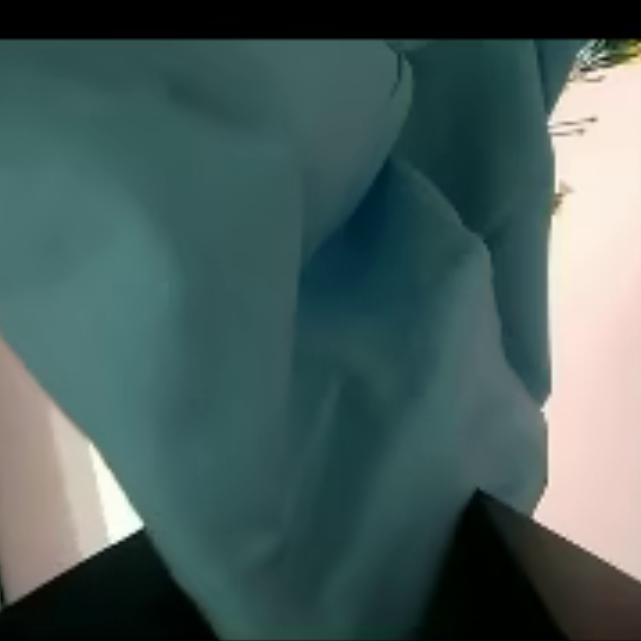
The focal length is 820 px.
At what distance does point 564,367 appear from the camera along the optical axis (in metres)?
0.386

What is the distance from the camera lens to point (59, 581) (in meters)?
0.115

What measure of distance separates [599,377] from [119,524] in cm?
24.8

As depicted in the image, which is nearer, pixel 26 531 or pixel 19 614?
pixel 19 614

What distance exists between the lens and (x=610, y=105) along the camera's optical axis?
1.195 ft

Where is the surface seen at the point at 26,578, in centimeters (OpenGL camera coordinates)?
(-15.6, -13.7, -42.3)

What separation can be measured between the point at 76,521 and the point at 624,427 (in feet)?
0.906

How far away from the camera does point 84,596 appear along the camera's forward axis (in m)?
0.109

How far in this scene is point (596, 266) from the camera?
378 millimetres

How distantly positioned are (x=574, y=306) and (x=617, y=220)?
41 mm

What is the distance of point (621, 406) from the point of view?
15.31 inches

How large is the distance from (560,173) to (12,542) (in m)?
0.326

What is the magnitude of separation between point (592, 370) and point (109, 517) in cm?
25.0

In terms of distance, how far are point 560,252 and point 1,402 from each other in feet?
0.919

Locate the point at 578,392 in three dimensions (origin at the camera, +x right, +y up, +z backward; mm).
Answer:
(120, -34, -388)

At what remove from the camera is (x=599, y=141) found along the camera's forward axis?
36.8 cm

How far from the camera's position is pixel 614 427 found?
0.391m

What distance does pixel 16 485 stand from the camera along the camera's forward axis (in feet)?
1.361

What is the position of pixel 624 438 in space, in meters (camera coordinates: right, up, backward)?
(0.144, -0.056, -0.391)

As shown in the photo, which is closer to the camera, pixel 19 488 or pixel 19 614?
pixel 19 614
